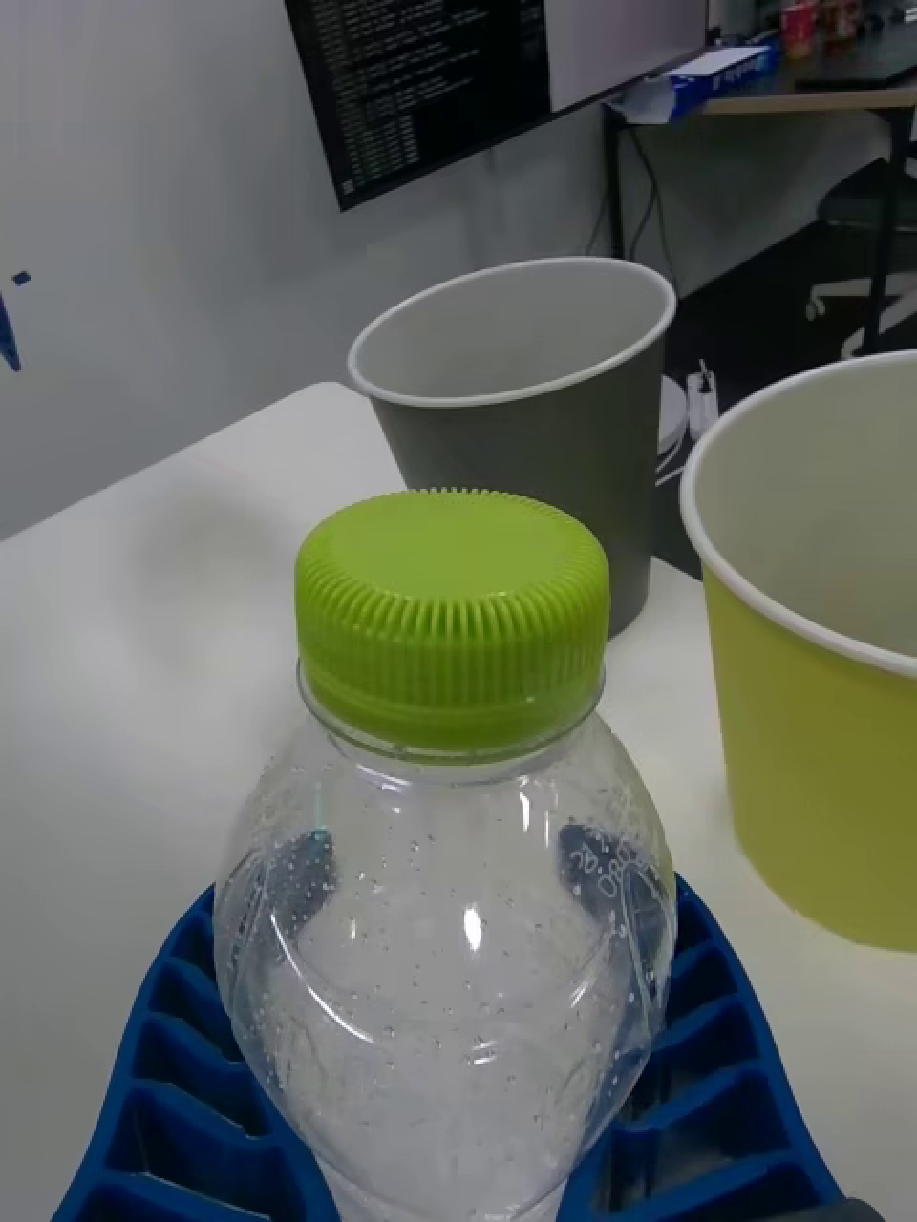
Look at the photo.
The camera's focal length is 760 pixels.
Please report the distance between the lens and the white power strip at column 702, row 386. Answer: About 2266mm.
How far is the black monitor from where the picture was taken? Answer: About 1476mm.
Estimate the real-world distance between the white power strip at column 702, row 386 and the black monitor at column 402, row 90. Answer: About 1217mm.
